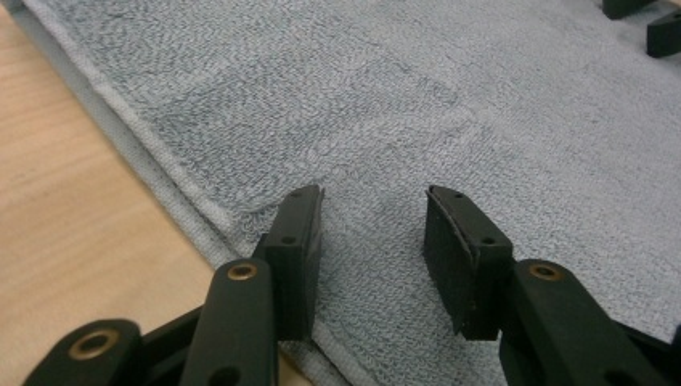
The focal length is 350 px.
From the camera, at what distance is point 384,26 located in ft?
0.632

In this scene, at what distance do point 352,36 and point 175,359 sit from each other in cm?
16.7

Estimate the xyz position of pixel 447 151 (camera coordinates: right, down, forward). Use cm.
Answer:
(4.6, -1.8, 14.9)

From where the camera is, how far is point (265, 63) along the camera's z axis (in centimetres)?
15.7

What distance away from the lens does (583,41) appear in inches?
9.07

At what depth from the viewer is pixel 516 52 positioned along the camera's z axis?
20.8 centimetres

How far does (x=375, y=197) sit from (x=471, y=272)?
2.05 inches

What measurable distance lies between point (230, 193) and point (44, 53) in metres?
0.097

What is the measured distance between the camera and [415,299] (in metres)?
0.097

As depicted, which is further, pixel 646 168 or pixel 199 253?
pixel 646 168

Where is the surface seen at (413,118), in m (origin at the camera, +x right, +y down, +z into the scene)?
(0.033, -0.034, 0.159)

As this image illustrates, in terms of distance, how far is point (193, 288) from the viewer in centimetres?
9.7

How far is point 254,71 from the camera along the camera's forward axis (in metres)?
0.150

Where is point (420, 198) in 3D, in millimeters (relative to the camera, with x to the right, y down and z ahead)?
(29, 2, 126)

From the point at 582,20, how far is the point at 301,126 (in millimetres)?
238

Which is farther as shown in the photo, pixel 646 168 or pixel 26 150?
pixel 646 168

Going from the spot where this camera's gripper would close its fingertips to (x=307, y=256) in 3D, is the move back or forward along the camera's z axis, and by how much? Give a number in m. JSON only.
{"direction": "back", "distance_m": 0.036}

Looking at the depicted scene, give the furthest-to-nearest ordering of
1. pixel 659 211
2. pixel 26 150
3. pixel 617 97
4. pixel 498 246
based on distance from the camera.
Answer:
pixel 617 97 → pixel 659 211 → pixel 26 150 → pixel 498 246

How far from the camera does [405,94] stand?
16.7cm

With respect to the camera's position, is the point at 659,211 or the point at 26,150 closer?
the point at 26,150

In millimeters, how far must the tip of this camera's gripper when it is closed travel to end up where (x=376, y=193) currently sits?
11

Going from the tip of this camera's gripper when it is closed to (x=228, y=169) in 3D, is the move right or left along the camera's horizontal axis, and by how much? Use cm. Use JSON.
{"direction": "left", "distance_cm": 4.5}

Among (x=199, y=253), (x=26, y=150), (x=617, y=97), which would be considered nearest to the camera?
(x=199, y=253)

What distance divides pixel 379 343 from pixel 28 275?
10.0 cm

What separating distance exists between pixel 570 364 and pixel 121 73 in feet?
0.511

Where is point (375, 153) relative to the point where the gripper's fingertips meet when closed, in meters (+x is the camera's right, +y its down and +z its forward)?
(0.003, -0.017, 0.023)

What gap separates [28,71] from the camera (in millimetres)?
133
